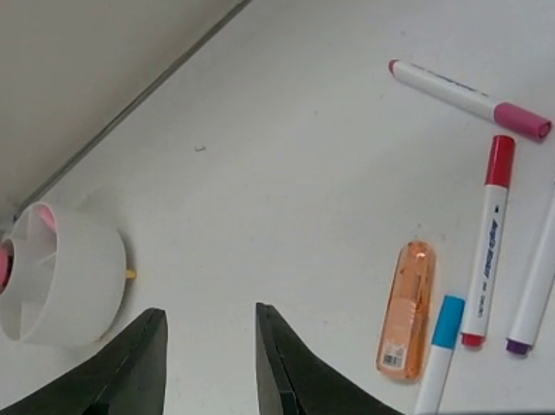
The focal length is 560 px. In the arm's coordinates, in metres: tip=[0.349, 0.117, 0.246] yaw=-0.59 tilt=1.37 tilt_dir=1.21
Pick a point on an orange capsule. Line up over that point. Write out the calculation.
Orange capsule: at (409, 306)
Spot straight below the gripper: (548, 391)
Error right in the image ≈ -0.063 m
Error up in the image ≈ 0.056 m
Image right, in the arm's axes = (cos(yaw), sin(yaw)) = (cos(-0.59), sin(-0.59)) = (0.831, -0.556)
Image up, in the arm's axes = (-sin(yaw), cos(yaw)) = (0.556, 0.831)
Move = error right · image right + error up · image up = -0.063 · (0.831, -0.556) + 0.056 · (0.556, 0.831) = (-0.021, 0.082) m
New position = tip + move = (0.349, 0.117) + (-0.021, 0.082) = (0.328, 0.199) m
Distance to move = √((-0.021)² + 0.082²) = 0.085 m
Lined up before the move (within 0.02 m)? 0.085 ≥ 0.02, so no
